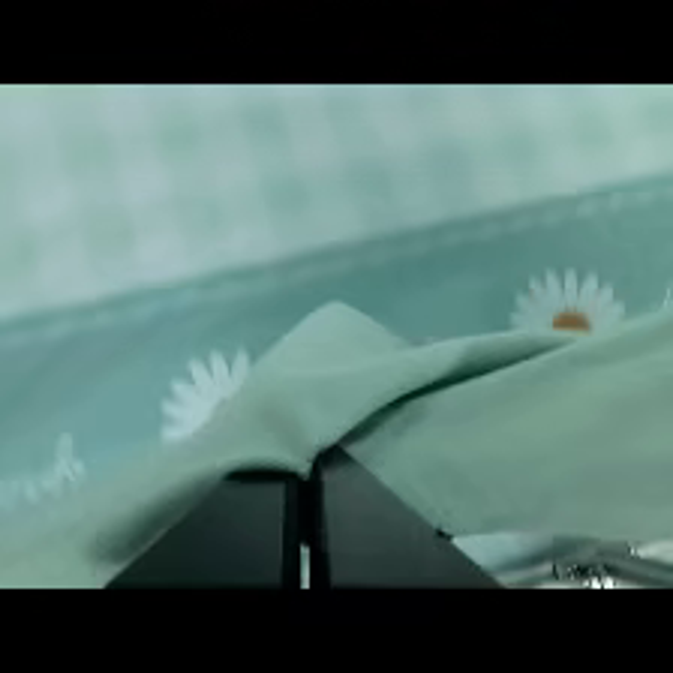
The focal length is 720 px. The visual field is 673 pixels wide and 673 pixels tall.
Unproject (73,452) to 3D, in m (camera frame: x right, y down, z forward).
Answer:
(-0.183, 0.080, 0.552)

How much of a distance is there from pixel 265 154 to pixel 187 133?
7.0 cm

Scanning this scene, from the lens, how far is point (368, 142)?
0.656 m

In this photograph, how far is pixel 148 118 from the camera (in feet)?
2.056

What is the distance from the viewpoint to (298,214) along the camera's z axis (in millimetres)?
629

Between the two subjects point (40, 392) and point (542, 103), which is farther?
point (542, 103)

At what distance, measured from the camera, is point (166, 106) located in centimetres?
63.3

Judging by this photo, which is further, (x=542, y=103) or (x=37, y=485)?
(x=542, y=103)

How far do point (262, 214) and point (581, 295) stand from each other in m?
0.299

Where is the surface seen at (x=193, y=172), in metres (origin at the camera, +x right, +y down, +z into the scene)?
(-0.103, -0.151, 0.621)

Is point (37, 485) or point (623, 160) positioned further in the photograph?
point (623, 160)

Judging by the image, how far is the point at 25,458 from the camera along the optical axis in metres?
0.549

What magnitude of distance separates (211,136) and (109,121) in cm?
8.7

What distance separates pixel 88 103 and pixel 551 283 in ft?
1.438

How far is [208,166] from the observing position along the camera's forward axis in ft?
2.051

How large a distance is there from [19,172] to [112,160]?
0.075 metres

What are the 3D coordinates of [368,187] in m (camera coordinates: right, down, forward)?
(0.049, -0.144, 0.646)

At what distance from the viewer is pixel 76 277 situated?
1.909 ft

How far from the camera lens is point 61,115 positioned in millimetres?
610

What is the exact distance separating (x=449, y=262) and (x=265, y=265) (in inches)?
6.47

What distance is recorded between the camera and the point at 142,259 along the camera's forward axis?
1.953 ft
